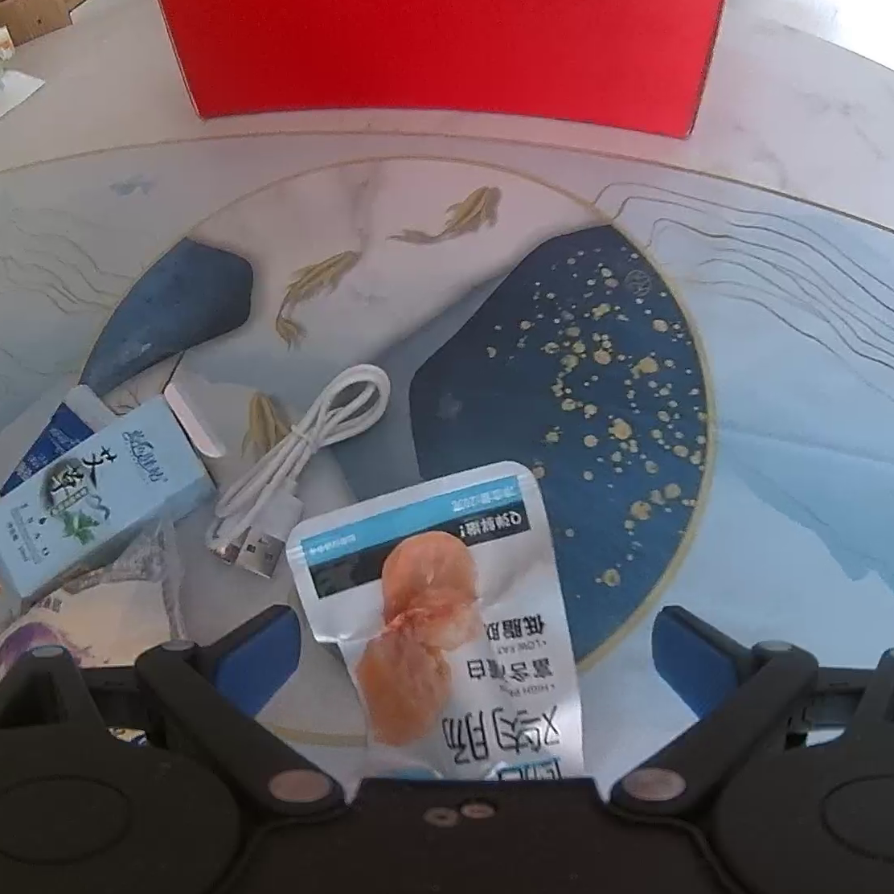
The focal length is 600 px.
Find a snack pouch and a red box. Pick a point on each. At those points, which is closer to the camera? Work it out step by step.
Snack pouch: at (432, 583), depth: about 15.9 cm
Red box: at (539, 24), depth: about 21.5 cm
Comparison: 15.9 < 21.5
Closer to the camera: snack pouch
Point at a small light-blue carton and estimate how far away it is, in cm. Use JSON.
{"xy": [65, 521], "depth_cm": 14.0}
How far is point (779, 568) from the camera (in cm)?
17.3
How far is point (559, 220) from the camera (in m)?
0.235
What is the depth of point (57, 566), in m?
0.136
